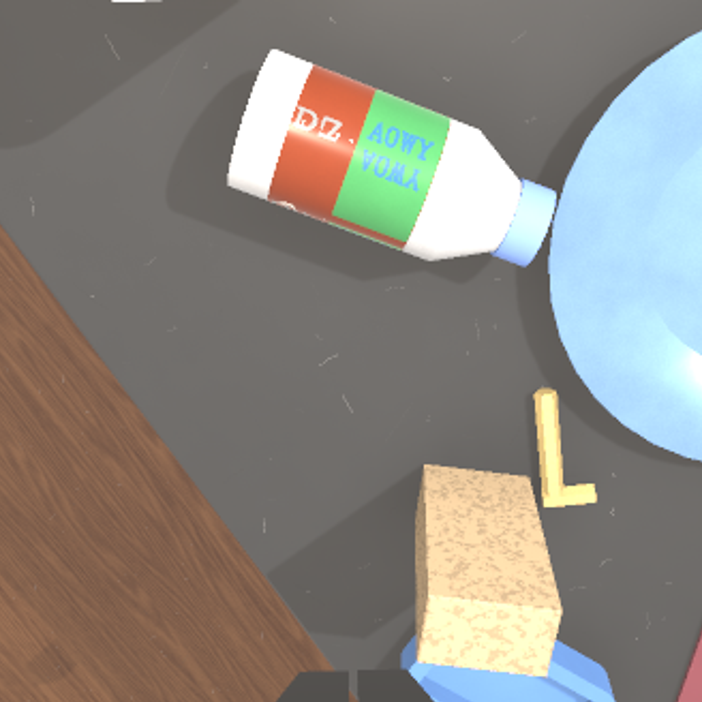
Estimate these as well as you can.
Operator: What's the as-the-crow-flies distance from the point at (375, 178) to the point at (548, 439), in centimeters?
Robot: 14.5
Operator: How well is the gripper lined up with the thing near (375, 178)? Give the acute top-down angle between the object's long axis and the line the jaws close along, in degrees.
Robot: 20
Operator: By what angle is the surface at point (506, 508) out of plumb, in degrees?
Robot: 0
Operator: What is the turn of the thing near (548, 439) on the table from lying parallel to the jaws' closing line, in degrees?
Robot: 82
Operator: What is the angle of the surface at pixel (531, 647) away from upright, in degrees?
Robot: 90
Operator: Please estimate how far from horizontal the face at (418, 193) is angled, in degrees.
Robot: 2
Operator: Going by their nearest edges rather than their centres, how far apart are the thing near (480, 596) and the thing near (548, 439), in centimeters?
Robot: 0.5
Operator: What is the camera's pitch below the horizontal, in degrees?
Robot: 69
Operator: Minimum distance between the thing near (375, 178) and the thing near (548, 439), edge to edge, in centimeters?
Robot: 6.5
